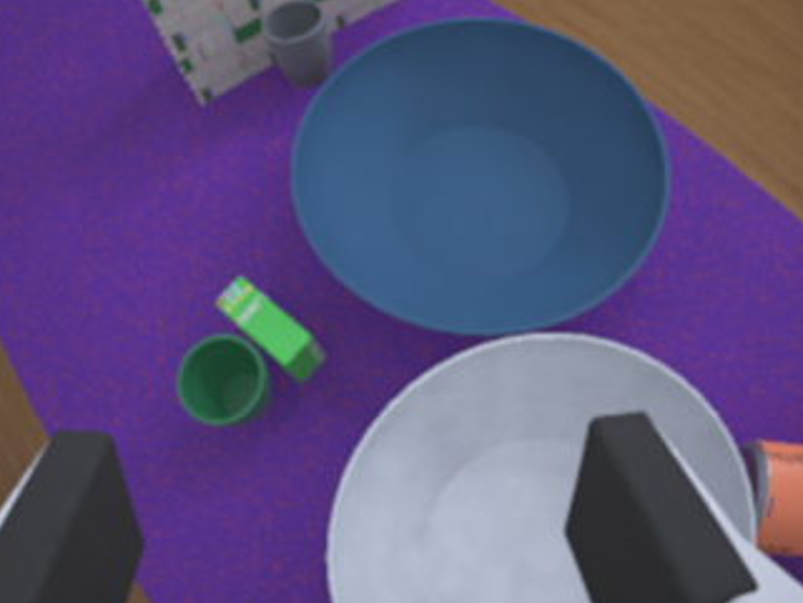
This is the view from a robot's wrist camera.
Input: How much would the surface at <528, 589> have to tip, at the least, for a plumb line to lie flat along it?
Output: Approximately 90 degrees.
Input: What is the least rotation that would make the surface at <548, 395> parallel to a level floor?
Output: Approximately 53 degrees.
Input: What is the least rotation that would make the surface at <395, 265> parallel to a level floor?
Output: Approximately 37 degrees.
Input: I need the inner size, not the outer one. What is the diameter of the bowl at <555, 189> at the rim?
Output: Approximately 24 cm.
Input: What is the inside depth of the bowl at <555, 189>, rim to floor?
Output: Approximately 6 cm.
